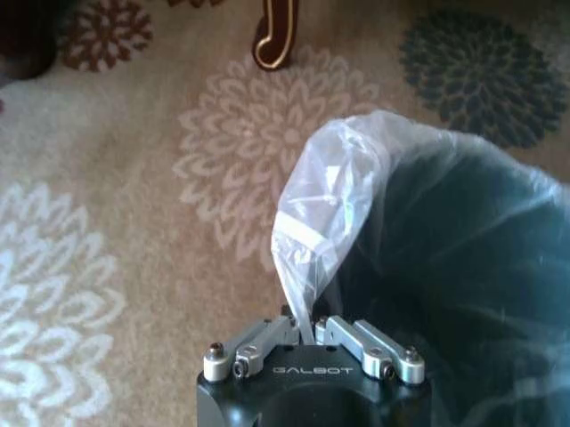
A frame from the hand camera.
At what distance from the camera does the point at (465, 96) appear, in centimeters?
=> 65.9 centimeters
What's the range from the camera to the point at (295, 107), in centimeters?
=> 63.5 centimeters
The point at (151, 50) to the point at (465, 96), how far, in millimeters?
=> 744 millimeters
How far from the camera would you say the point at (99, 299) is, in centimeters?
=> 45.9 centimeters
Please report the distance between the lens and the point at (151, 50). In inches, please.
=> 27.5 inches
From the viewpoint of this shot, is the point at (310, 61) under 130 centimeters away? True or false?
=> true
